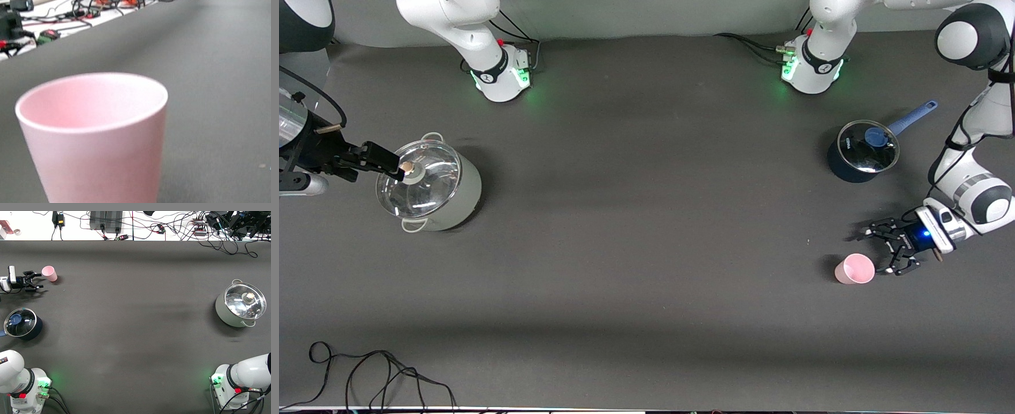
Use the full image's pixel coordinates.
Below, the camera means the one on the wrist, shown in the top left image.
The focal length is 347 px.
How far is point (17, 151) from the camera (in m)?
0.291
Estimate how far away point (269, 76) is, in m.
0.458
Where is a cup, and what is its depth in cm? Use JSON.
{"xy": [94, 158], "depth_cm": 15.2}
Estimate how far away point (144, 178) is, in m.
0.174
